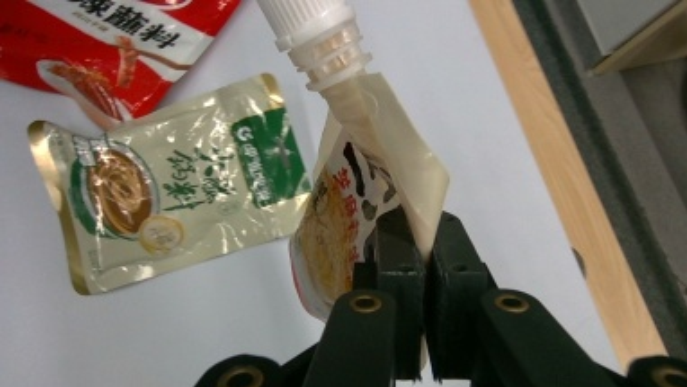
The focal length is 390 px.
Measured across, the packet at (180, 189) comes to 11.6 cm.
